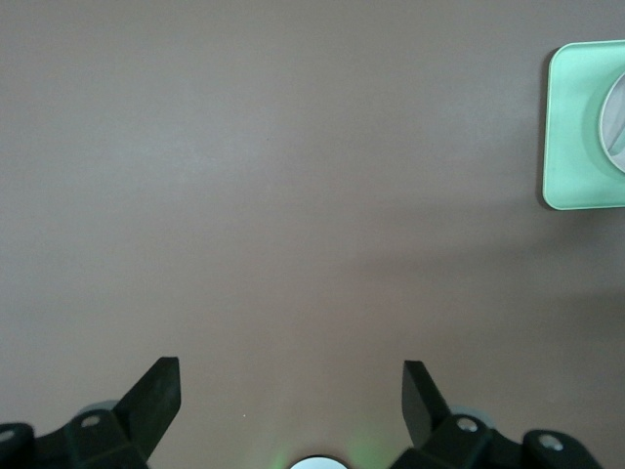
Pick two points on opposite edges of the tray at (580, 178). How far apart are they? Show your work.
True span ≈ 26.6 cm
Opposite edges: (583, 43), (583, 208)
Apparent span = 208 - 43 = 165 px
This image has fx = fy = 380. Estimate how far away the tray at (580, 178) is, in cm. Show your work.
Depth = focal length × true span / apparent span = 380 × 26.6 / 165 = 61.3 cm
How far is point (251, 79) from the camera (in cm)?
61.7
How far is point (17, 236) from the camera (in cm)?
66.2
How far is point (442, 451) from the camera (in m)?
0.092
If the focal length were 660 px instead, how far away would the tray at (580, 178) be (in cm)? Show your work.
Depth = focal length × true span / apparent span = 660 × 26.6 / 165 = 106.4 cm
